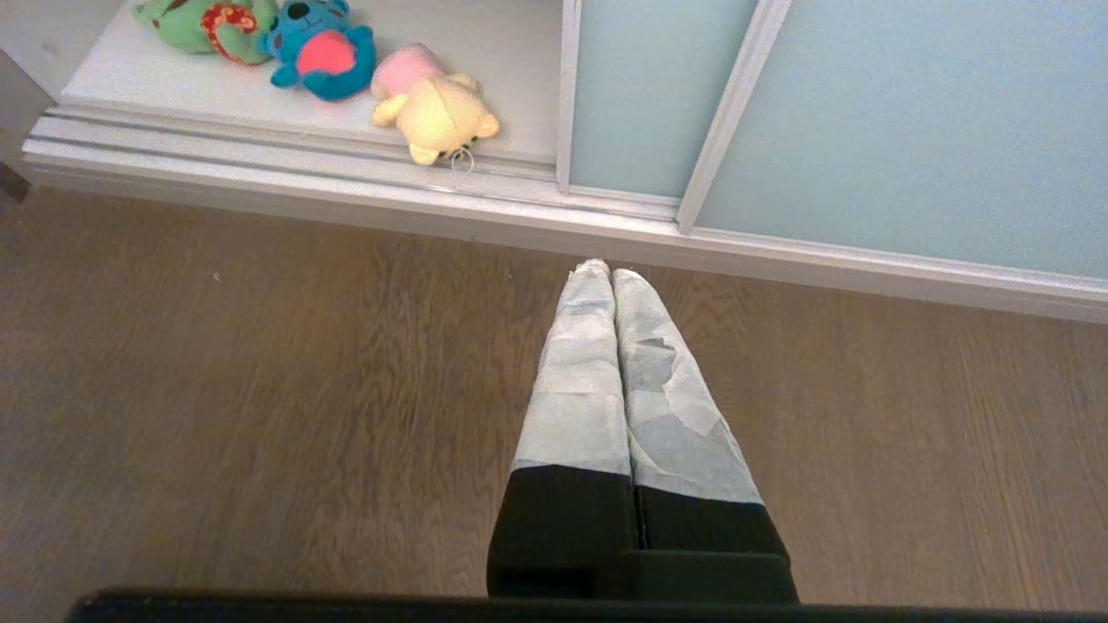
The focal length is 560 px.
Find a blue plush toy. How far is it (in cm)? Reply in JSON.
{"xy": [325, 53], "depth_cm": 77.3}
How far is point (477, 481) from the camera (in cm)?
71.4
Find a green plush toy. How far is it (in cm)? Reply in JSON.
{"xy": [213, 28], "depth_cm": 79.2}
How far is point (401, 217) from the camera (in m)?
0.816
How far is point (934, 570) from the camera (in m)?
0.700
